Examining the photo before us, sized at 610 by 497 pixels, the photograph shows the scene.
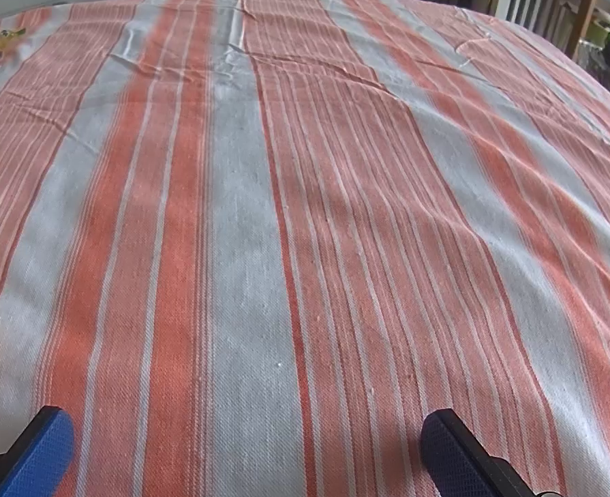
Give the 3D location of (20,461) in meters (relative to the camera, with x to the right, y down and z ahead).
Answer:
(-0.060, 0.045, 0.066)

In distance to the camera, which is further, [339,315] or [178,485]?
[339,315]

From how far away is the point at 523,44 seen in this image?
0.41 meters

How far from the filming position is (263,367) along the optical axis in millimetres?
119

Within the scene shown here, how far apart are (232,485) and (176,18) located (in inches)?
14.51

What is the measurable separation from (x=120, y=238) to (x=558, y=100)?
34.7 centimetres

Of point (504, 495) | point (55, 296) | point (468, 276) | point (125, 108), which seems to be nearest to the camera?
point (504, 495)

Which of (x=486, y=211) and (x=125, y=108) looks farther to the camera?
(x=125, y=108)

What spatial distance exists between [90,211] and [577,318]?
0.20 metres

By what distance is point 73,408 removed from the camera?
10.2 centimetres

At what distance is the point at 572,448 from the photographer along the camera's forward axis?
0.348 feet

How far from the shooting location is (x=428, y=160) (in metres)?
0.20

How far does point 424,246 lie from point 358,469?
8.9 centimetres

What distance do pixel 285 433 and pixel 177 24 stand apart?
339 millimetres

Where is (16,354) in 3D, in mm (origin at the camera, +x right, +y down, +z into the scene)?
(-93, 33, 110)

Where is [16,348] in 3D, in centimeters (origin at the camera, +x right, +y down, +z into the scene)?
(-9.4, 3.1, 11.2)

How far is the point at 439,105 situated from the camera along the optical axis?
0.24m

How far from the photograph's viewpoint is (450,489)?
8.6 cm

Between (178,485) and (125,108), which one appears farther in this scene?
(125,108)

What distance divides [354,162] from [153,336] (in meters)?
0.12

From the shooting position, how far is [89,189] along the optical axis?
0.544ft

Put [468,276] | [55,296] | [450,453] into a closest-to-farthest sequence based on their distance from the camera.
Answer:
[450,453] < [55,296] < [468,276]

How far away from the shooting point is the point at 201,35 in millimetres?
295
